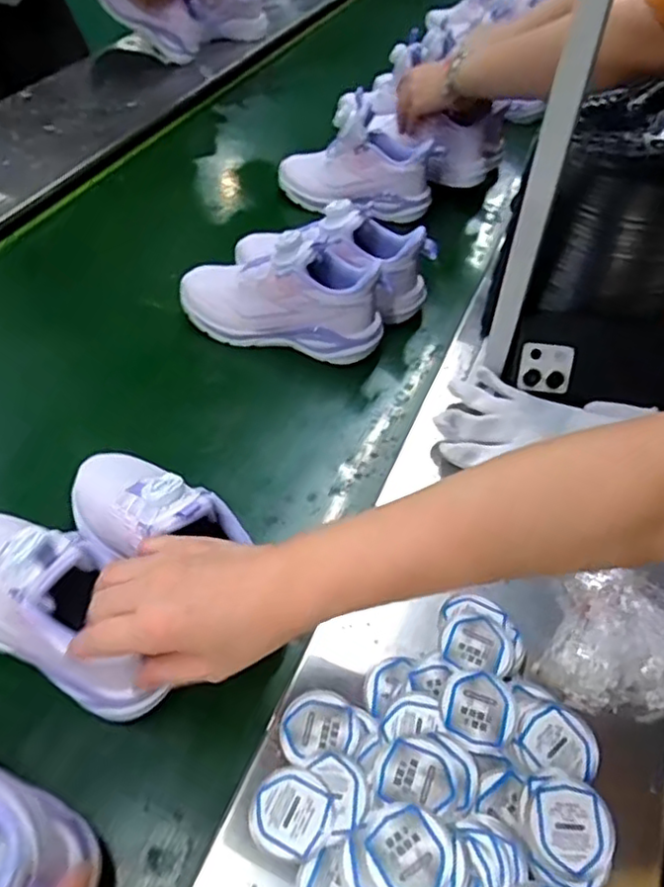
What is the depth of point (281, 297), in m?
0.64
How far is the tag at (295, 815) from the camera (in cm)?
38.2
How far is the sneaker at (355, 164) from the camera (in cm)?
88.4
